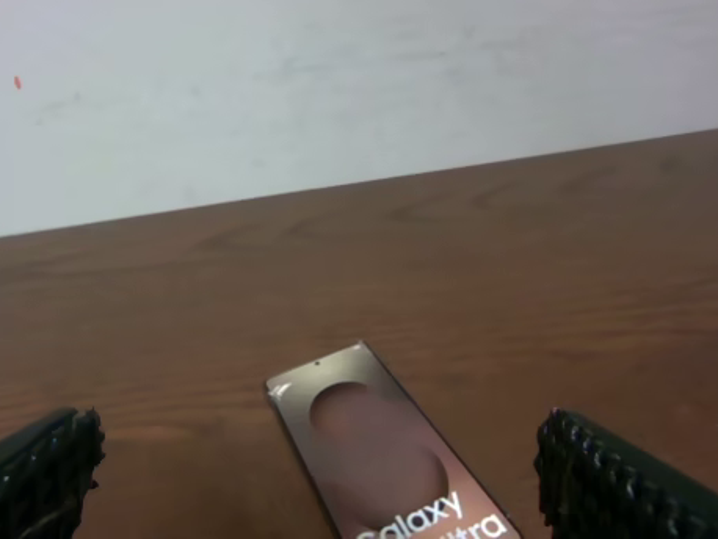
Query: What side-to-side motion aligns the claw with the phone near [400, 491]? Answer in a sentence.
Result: Laterally, the phone near [400, 491] lies away from the gripper tips by 4.2 cm right.
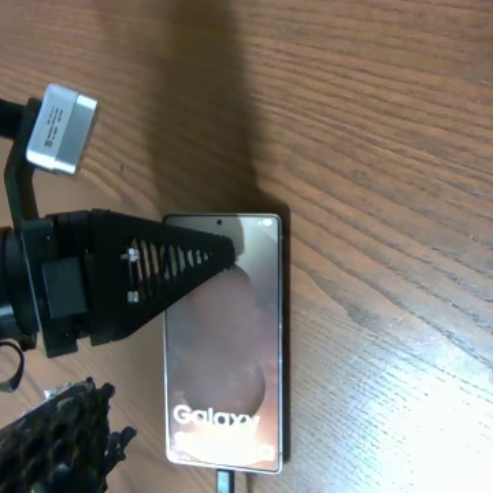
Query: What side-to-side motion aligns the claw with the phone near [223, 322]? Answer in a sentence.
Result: Laterally, the phone near [223, 322] lies away from the gripper tips by 5.7 cm left.
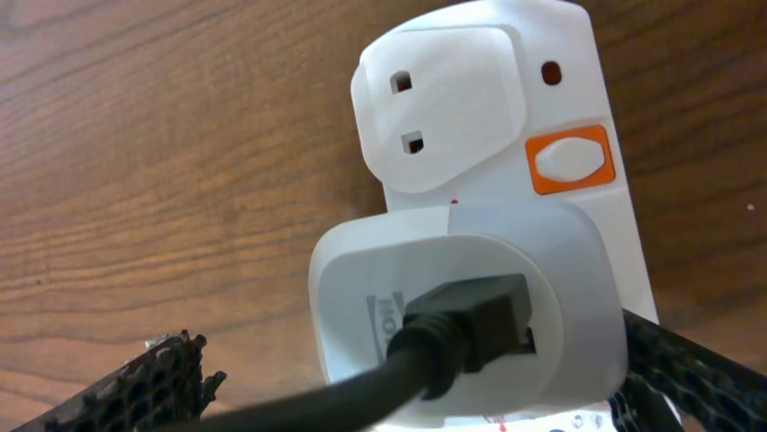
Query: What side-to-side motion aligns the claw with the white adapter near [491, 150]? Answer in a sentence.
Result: Laterally, the white adapter near [491, 150] lies away from the gripper tips by 3.0 cm right.
